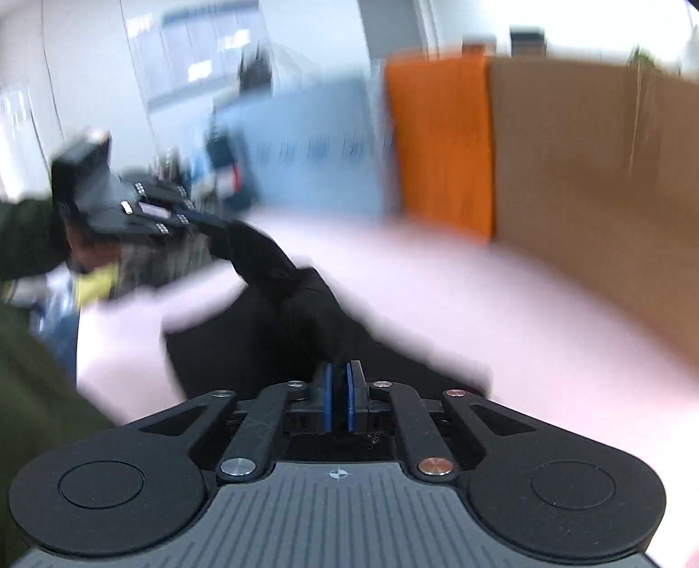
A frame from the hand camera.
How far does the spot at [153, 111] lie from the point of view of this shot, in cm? 212.1 cm
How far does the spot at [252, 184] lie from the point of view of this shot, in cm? 80.3 cm
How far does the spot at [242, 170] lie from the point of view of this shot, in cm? 79.7 cm
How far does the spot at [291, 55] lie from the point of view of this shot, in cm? 266.8 cm
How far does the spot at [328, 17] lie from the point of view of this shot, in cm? 268.7 cm
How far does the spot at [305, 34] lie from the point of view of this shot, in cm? 264.2 cm
